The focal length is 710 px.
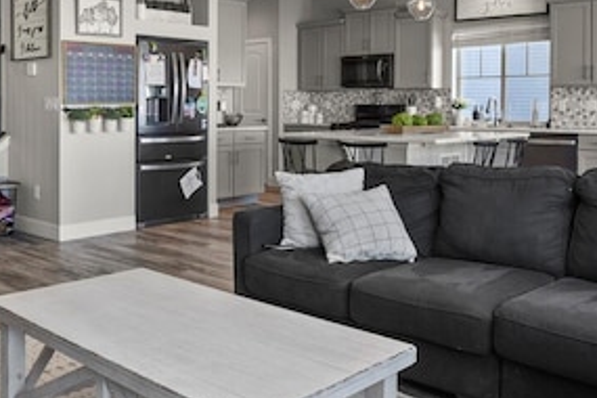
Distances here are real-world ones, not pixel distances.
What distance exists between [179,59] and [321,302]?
159 inches

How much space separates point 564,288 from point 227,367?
152cm

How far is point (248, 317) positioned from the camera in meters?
2.45

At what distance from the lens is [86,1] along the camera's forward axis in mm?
5788

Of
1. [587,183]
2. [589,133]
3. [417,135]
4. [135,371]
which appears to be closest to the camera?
[135,371]

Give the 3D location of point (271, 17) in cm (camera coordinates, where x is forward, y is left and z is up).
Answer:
(955, 38, 248)

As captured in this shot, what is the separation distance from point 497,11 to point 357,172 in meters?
5.33

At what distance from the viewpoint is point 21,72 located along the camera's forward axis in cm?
616

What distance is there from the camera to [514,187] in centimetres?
334

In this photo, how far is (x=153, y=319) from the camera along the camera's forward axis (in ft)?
7.91

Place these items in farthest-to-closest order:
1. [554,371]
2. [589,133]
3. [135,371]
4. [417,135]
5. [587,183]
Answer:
1. [589,133]
2. [417,135]
3. [587,183]
4. [554,371]
5. [135,371]

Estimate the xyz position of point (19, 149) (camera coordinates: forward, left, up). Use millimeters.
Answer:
(6281, 2556, 446)

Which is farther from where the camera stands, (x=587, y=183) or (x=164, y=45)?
(x=164, y=45)

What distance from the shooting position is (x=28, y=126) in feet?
20.2

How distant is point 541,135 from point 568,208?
196 inches

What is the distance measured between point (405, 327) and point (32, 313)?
4.67ft

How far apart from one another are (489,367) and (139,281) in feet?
4.48

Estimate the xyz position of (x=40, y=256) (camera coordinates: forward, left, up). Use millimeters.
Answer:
(5321, 1967, -437)

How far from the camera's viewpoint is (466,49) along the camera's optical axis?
8701 mm

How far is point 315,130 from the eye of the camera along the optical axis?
9.72 metres

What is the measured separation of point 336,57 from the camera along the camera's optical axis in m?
9.44

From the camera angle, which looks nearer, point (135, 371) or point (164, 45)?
point (135, 371)

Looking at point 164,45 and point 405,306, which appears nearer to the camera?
point 405,306
